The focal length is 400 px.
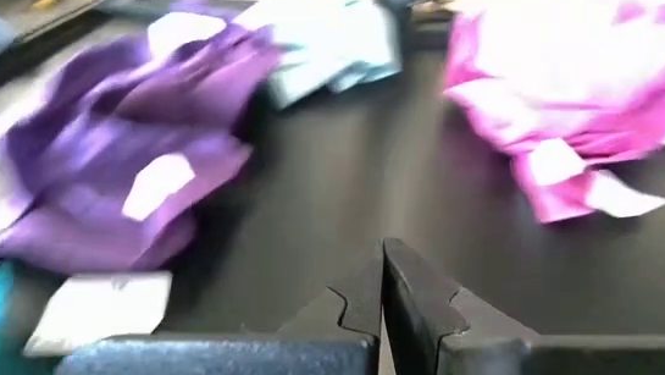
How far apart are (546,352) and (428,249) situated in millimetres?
195

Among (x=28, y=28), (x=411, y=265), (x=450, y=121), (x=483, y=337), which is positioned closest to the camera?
(x=483, y=337)

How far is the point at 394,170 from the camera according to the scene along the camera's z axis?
0.915 ft

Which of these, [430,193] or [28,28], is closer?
[430,193]

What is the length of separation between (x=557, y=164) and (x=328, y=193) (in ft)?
0.474

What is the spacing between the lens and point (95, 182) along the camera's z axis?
0.707 feet

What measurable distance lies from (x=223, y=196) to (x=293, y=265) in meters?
0.073

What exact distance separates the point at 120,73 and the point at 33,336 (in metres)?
0.135

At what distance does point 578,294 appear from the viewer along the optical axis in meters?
0.203

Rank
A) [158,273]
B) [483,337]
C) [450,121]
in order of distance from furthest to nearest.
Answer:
1. [450,121]
2. [158,273]
3. [483,337]

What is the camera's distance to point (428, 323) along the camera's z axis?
64 mm

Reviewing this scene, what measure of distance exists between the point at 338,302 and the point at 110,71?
211 mm

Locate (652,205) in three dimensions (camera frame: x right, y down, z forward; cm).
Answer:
(21.6, 1.2, 25.5)

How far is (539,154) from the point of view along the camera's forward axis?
0.816ft

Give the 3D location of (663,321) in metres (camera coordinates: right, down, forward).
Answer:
(0.167, 0.068, 0.191)

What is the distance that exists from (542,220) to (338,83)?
0.684 feet

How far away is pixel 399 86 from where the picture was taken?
1.227 ft

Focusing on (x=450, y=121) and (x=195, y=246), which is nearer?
(x=195, y=246)

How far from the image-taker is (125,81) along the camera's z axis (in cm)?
21.5

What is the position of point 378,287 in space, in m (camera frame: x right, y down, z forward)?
(0.009, 0.019, 0.074)

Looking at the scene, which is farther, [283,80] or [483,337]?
[283,80]

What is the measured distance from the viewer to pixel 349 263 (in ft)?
0.713

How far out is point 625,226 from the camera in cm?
24.0
